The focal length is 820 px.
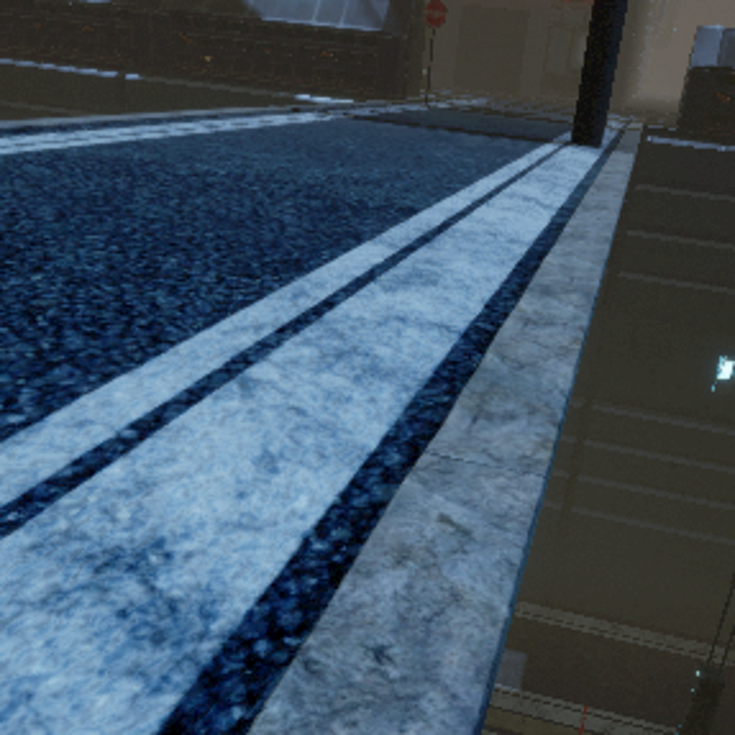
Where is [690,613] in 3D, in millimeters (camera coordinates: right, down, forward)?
(8400, 6423, 20176)

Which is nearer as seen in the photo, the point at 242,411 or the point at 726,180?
the point at 242,411

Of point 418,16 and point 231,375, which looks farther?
point 418,16

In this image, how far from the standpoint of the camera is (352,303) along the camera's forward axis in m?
2.98

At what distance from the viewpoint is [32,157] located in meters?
5.60

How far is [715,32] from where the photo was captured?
17.3m

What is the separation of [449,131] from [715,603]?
14.9 meters

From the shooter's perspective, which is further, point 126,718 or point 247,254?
point 247,254

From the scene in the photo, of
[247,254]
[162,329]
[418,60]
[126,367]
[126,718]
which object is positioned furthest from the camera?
[418,60]

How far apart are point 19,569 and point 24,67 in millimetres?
22479

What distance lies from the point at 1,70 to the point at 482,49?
1501 cm

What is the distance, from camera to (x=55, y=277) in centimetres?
299

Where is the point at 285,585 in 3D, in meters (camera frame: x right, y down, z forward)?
(-0.14, 0.38, 1.39)

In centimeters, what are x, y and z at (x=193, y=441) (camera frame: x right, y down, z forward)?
(-38, 17, 183)

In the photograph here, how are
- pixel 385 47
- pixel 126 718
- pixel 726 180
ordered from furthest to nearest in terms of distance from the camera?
pixel 385 47 → pixel 726 180 → pixel 126 718

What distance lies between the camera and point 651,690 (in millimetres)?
18343

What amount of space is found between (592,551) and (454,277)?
733 inches

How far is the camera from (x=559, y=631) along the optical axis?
20.3 meters

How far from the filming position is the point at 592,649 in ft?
64.5

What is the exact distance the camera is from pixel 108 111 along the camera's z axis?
2109 cm

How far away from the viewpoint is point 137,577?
1.35 m

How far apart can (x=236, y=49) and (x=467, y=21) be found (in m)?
11.5

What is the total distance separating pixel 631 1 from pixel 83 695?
2951 centimetres
